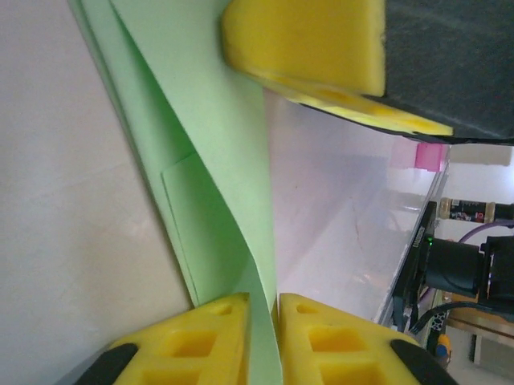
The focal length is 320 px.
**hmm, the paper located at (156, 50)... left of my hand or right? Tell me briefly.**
Confirmed: left.

